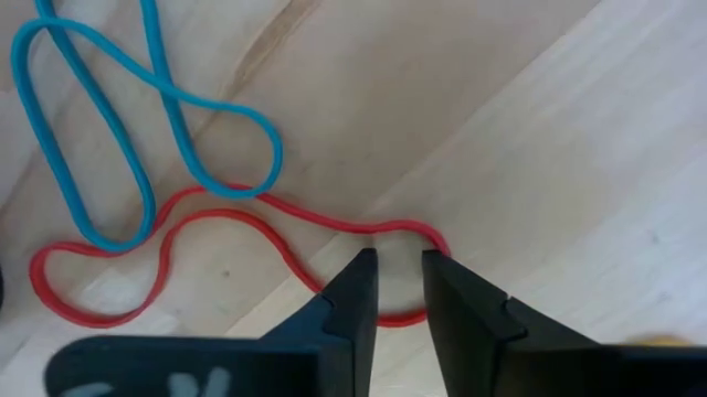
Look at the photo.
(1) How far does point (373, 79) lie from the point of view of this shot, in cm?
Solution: 8.0
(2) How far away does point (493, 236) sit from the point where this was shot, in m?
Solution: 0.091
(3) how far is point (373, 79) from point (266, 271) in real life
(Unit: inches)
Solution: 2.3
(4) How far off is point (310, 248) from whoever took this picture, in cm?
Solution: 9.6
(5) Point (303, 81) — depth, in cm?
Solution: 8.1
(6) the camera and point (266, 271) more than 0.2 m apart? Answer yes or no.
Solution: no
